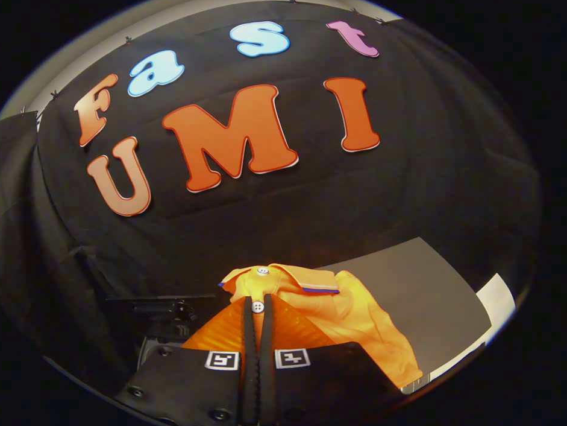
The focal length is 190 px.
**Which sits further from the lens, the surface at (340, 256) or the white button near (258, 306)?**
The surface at (340, 256) is further.

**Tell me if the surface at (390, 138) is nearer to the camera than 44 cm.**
No.

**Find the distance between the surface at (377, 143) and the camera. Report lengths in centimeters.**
The depth is 59.2 cm.

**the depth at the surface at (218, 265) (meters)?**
Around 0.729 m.

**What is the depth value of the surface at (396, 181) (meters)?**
The surface at (396, 181) sits about 0.656 m away.

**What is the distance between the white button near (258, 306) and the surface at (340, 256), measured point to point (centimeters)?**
About 70.9 cm, straight-line.

